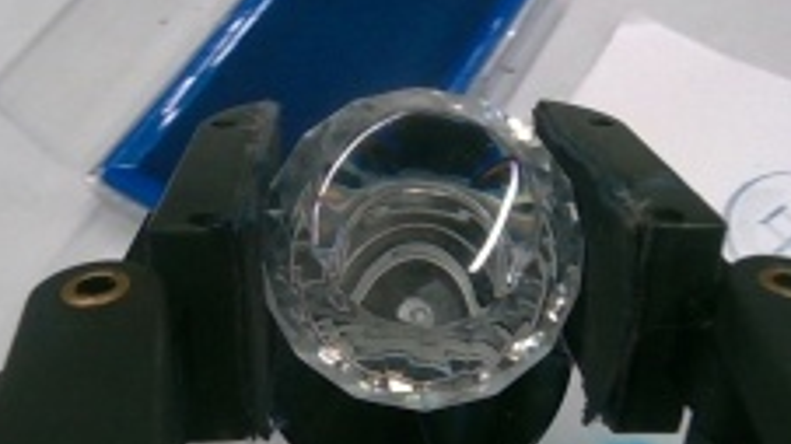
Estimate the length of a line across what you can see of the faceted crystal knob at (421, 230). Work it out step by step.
Physical size: about 4.0 cm
Endpoints: (421, 92), (421, 410)
Apparent size = 410 - 92 = 318 px
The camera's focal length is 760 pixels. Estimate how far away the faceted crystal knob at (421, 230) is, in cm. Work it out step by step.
Distance from the camera = focal length * physical size / apparent size = 760 * 4.0 / 318 = 9.6 cm
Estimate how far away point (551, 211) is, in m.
0.09
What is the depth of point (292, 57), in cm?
23.6
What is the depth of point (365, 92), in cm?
22.6
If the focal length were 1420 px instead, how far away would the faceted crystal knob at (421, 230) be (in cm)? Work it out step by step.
Distance from the camera = focal length * physical size / apparent size = 1420 * 4.0 / 318 = 17.9 cm
